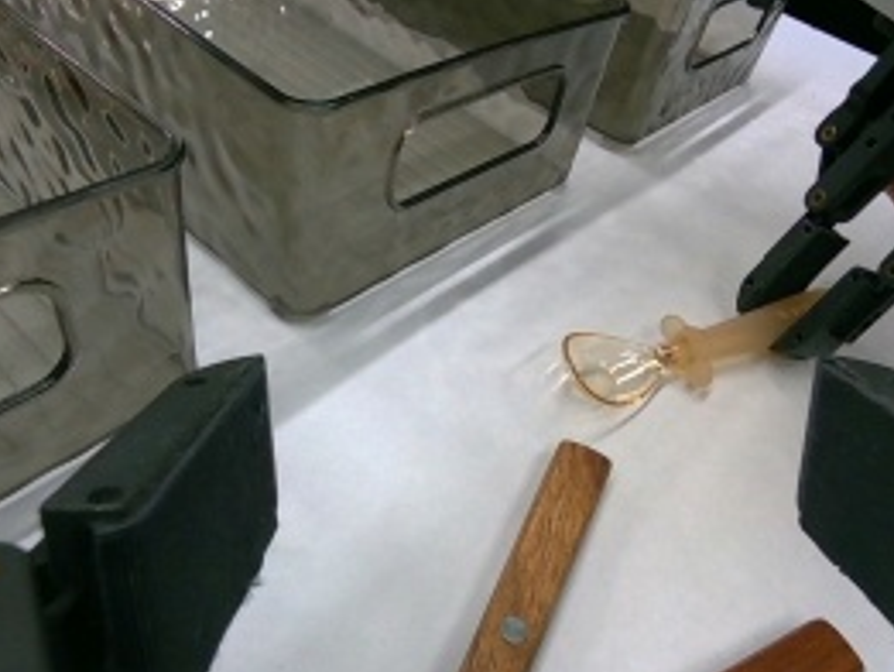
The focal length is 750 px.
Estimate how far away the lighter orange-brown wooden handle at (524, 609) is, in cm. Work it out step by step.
Physical size ~ 1.3 cm
Endpoints: (495, 596), (548, 620)
Size in pixels = sqrt((548 - 495)**2 + (620 - 596)**2) = 58 px
Depth = focal length * physical size / size in pixels = 750 * 1.3 / 58 = 16.8 cm
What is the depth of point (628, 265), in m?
0.288
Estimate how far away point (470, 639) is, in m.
0.175
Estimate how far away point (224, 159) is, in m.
0.211
